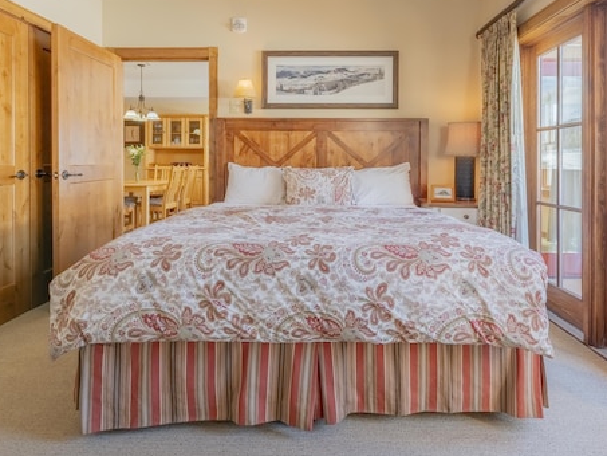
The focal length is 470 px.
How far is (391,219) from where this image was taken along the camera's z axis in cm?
254

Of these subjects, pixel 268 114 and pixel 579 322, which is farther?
pixel 268 114

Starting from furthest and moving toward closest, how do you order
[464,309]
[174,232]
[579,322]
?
[579,322] > [174,232] > [464,309]

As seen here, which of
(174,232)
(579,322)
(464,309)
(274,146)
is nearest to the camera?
(464,309)

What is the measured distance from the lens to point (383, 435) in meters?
1.76

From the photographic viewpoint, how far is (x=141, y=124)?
927 cm

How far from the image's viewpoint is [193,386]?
180 centimetres

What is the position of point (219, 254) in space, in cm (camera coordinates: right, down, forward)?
(-30, 9, 171)

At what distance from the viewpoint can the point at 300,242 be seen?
1787 mm

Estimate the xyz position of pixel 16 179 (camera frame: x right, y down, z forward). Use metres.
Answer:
(-1.95, -0.33, 3.29)

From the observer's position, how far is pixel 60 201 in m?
3.38

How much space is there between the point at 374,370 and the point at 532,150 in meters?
2.37

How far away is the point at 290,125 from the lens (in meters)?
4.25

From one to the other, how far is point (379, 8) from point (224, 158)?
1.94 meters

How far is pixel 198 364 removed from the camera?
180 cm

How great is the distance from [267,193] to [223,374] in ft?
6.92

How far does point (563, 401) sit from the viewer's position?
1.98 m

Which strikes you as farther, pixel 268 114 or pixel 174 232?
pixel 268 114

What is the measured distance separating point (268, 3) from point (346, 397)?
362cm

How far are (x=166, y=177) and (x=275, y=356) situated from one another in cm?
812

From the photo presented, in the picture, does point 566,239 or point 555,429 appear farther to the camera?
point 566,239

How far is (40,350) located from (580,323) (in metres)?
3.17

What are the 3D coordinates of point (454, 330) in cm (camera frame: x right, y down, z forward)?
(55, 37, 167)
